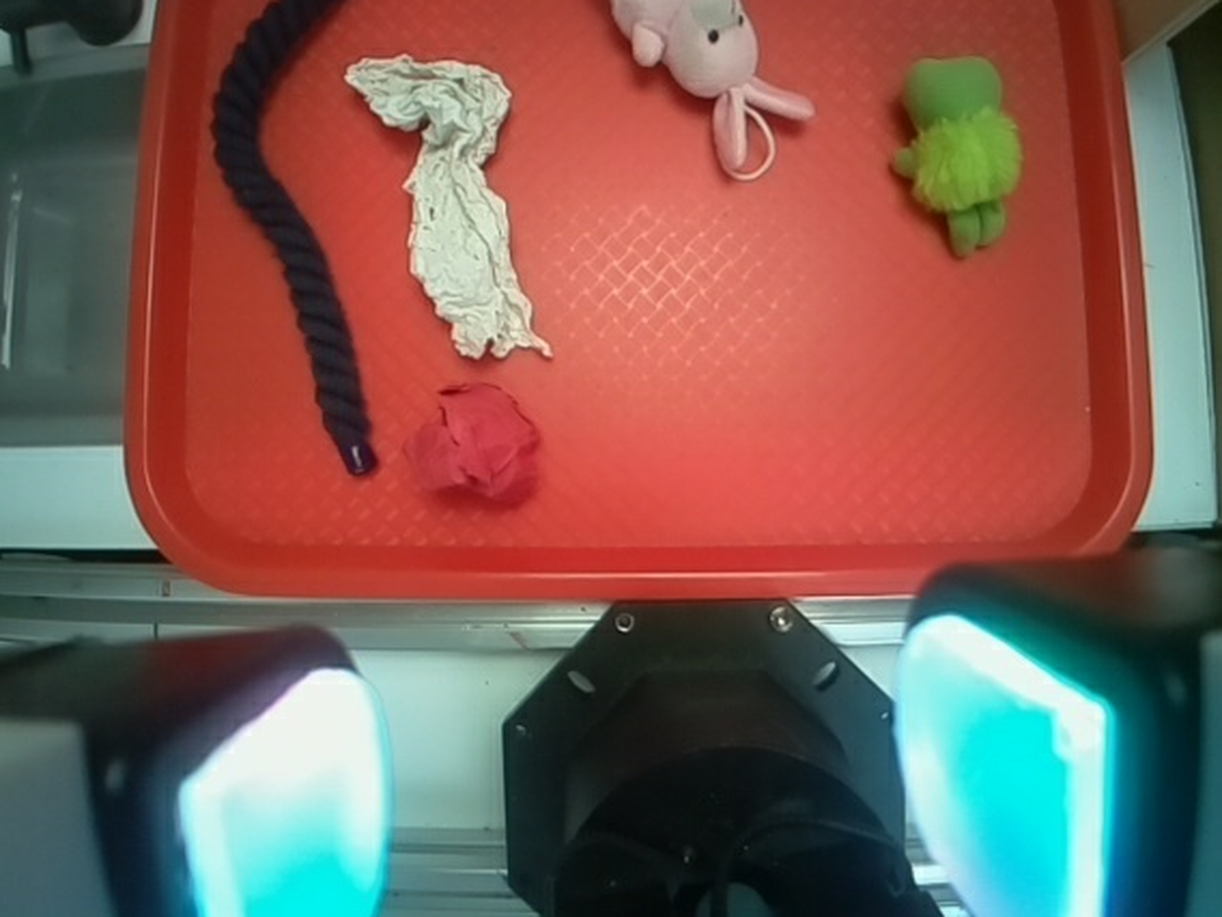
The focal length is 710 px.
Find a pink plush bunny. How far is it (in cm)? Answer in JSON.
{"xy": [695, 20], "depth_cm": 25.6}
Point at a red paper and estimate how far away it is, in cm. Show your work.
Location: (474, 440)
Opposite edges: (468, 493), (485, 385)
Size in the image = √((485 − 468)² + (493 − 385)²) = 109 px
Physical size ≈ 3.9 cm
Distance from the camera = focal length × physical size / size in the image = 710 × 3.9 / 109 = 25.4 cm
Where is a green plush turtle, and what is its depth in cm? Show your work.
Location: (956, 151)
Opposite edges: (958, 57), (958, 255)
Size in the image = 255 − 57 = 198 px
Physical size ≈ 7.5 cm
Distance from the camera = focal length × physical size / size in the image = 710 × 7.5 / 198 = 26.9 cm
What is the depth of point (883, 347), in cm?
28.5
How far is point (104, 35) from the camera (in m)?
0.284
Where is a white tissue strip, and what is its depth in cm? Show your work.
Location: (450, 205)
Opposite edges: (420, 62), (518, 347)
Size in the image = √((518 − 420)² + (347 − 62)²) = 301 px
Physical size ≈ 11.8 cm
Distance from the camera = focal length × physical size / size in the image = 710 × 11.8 / 301 = 27.8 cm
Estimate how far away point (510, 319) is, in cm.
27.7
